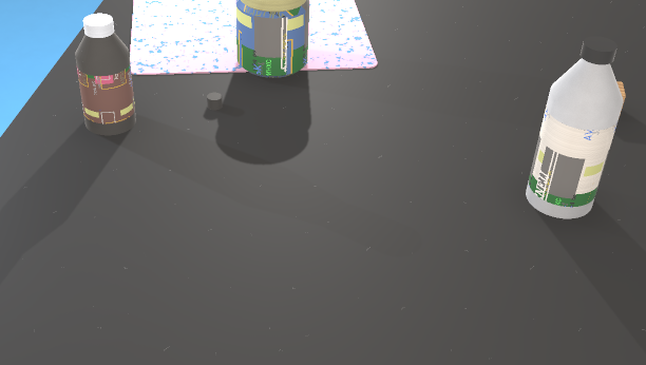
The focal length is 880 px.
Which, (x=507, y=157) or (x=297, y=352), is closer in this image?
(x=297, y=352)

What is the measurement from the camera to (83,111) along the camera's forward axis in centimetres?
95.2

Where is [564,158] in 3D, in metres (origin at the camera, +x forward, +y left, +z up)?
(0.833, -0.229, 0.022)

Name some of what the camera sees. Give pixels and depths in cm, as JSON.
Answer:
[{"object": "bottle", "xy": [576, 133], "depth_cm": 81.3}, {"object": "jar", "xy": [272, 24], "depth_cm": 101.6}]

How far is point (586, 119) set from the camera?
80.3 centimetres

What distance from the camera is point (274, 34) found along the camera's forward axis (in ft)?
3.357

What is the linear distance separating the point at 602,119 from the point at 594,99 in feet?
0.068

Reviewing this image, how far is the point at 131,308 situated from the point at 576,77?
44.9 centimetres

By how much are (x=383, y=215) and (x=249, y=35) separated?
0.304 m

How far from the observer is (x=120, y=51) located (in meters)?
0.914

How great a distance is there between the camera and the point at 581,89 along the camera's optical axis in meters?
0.800

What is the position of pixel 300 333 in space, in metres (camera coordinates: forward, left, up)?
(0.730, 0.019, -0.127)

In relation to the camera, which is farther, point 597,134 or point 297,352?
point 597,134

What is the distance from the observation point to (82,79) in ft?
3.017

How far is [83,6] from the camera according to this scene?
2608 millimetres

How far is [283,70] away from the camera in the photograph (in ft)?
3.459

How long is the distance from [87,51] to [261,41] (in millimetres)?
215

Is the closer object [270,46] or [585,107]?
[585,107]
